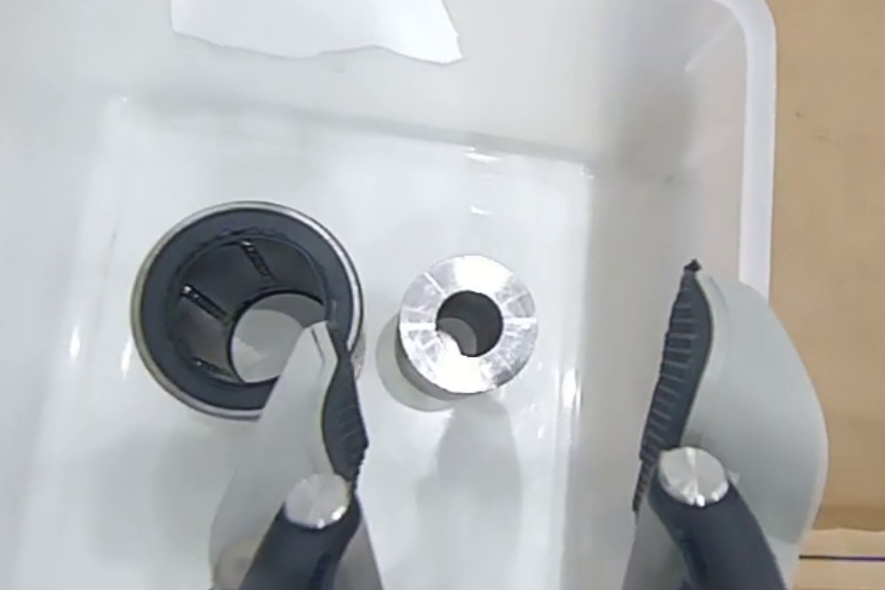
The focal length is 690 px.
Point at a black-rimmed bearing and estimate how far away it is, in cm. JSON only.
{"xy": [226, 293], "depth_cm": 19.0}
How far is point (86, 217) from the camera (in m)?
0.218
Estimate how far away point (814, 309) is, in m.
0.267
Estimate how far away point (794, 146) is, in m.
0.275
